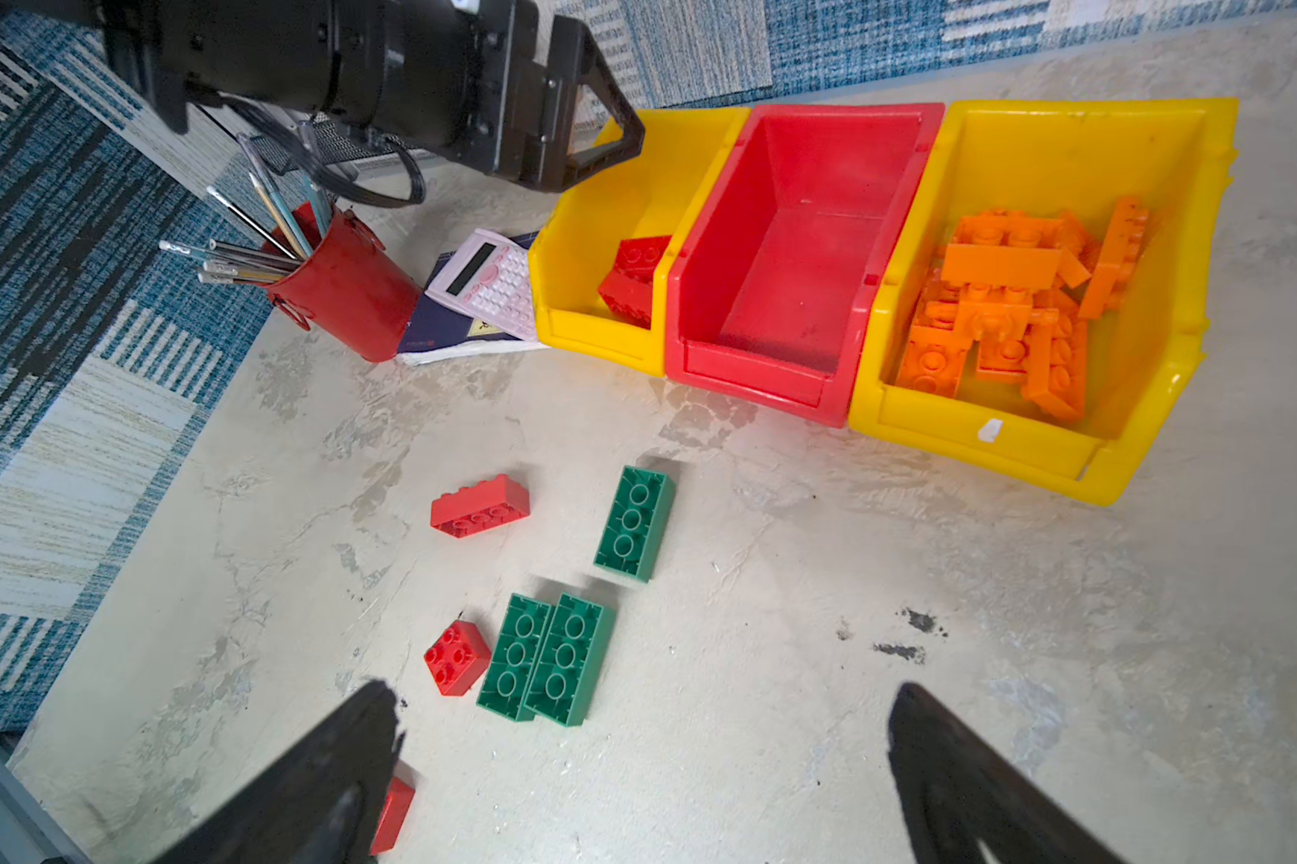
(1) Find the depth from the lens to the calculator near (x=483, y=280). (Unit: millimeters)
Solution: 464
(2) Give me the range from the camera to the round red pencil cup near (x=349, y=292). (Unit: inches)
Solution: 17.8
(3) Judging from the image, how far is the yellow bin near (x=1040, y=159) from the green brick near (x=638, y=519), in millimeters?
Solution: 301
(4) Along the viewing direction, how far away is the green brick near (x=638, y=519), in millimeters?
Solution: 327
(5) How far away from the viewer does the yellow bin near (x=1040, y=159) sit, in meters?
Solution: 0.279
